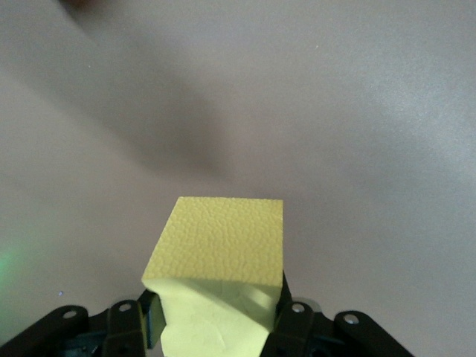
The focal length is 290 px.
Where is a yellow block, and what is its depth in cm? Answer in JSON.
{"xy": [213, 269], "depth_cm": 11.9}
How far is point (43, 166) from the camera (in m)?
0.290
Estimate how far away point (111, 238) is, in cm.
33.0
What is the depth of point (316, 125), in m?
0.240
